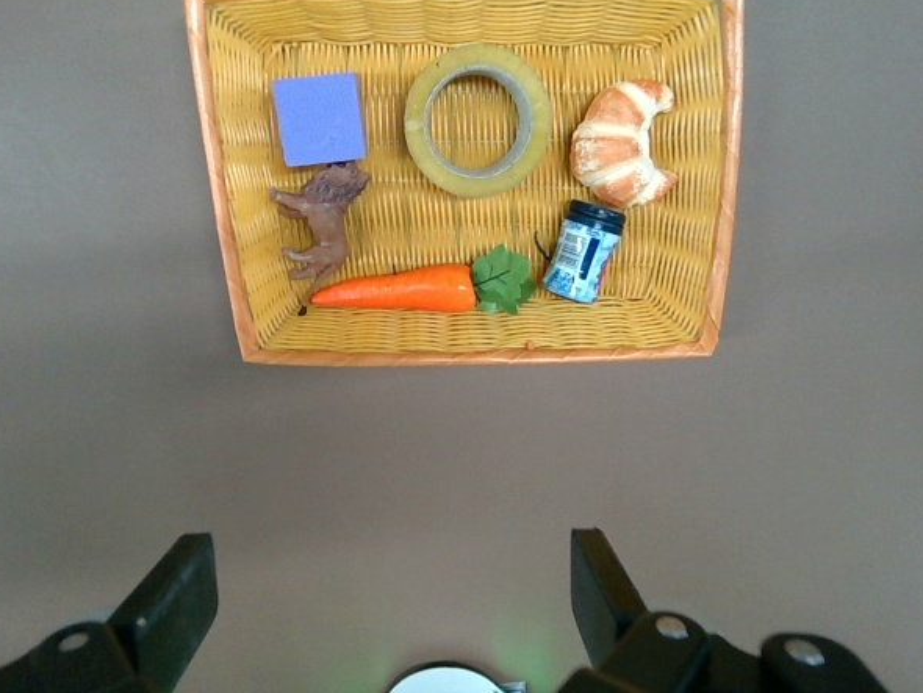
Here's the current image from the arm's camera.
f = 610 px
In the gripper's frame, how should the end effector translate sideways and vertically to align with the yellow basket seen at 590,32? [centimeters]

Shift 13.4 cm right and 24.6 cm up.

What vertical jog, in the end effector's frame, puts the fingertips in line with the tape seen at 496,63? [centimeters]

Move 22.0 cm up.

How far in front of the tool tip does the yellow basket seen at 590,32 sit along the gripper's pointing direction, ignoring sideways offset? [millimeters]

Around 331 mm to go.

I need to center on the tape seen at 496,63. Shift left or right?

I'm going with right.

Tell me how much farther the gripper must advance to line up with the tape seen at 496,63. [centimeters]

About 32.4 cm.

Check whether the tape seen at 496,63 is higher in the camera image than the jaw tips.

Yes.

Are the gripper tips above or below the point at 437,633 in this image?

The gripper tips appear above the point at 437,633 in the image.

